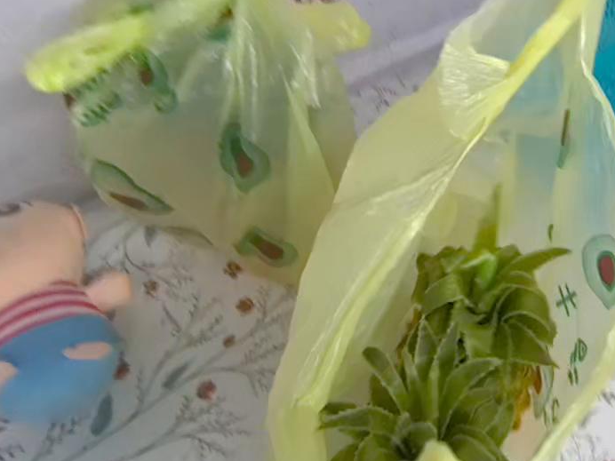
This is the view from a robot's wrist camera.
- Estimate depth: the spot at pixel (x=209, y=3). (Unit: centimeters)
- 40 centimeters
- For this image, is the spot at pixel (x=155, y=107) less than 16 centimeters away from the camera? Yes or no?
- no
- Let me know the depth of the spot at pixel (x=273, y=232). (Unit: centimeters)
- 43 centimeters
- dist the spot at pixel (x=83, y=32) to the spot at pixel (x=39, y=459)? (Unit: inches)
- 11 inches
